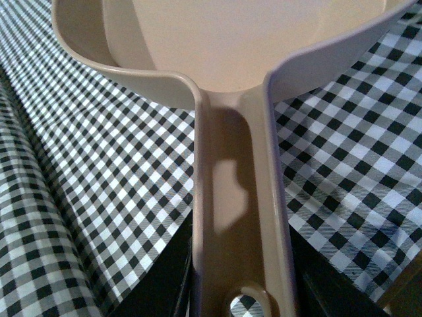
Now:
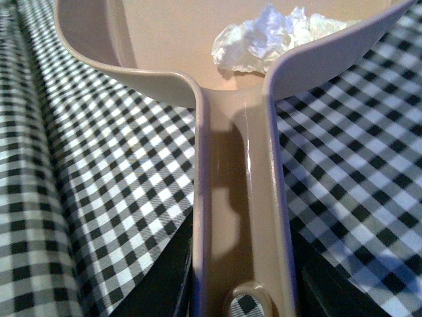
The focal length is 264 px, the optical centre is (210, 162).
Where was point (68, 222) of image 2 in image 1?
[70, 230]
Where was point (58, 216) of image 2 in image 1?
[60, 227]
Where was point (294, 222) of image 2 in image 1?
hidden
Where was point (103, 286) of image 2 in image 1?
[106, 273]
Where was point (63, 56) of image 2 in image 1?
[38, 88]
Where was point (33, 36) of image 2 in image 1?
[8, 74]
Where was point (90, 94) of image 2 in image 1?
[68, 118]
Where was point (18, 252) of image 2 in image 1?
[32, 258]
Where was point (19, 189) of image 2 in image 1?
[23, 211]
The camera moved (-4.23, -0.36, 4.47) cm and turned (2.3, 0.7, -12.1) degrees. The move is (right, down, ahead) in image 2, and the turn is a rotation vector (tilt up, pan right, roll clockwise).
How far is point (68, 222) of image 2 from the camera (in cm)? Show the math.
In image 1: (70, 230)
Lens distortion: small
Corrected for the turn = (70, 230) rotated by (-2.3, -0.7, 12.1) degrees = (52, 210)
Parallax in x = 52 - 68 = -16 px
Pixels from centre = 52 - 210 = -158 px
Depth = (focal length * move right - pixels from centre * move ahead) / parallax = (264 * (-4.23) - (-158) * 4.47) / (-16) = (-1116.72 - (-706.26)) / (-16) = -410.46 / (-16) = 25.7 cm
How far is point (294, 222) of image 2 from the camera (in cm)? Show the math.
In image 1: hidden, so can't triangulate
Estimated depth ~ 19.2 cm
